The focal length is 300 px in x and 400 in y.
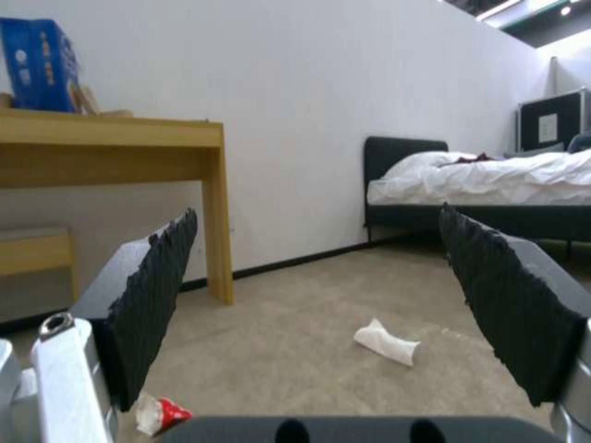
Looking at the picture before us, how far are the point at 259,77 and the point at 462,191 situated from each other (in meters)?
1.625

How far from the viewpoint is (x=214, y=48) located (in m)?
2.110

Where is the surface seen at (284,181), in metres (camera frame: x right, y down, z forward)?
(-0.094, -0.243, 2.415)

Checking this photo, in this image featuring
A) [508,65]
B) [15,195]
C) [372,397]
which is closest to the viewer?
[372,397]

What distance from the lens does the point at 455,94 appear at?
3786 mm

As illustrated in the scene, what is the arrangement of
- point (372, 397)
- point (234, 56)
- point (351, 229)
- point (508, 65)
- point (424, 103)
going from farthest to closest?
point (508, 65)
point (424, 103)
point (351, 229)
point (234, 56)
point (372, 397)

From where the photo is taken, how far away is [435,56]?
3543 mm

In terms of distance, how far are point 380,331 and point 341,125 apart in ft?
6.187

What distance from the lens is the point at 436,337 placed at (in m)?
1.198

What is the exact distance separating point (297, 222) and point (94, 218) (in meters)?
1.394

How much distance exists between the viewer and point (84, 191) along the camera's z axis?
1.722 metres

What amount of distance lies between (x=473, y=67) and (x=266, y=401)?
14.544ft

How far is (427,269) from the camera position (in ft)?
6.883

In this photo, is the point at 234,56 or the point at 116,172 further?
the point at 234,56

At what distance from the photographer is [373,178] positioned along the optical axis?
295.0 cm

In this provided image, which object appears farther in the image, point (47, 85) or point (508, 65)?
point (508, 65)

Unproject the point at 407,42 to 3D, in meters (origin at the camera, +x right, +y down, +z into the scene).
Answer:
(1.215, -1.464, 3.266)

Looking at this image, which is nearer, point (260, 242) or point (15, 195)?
point (15, 195)

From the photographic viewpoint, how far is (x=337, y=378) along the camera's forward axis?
991mm

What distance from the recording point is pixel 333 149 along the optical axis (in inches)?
106.37

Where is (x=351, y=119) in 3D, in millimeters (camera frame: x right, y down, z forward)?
(521, -719, 2824)

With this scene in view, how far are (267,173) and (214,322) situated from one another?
1080 mm

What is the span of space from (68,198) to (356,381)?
171.3 centimetres
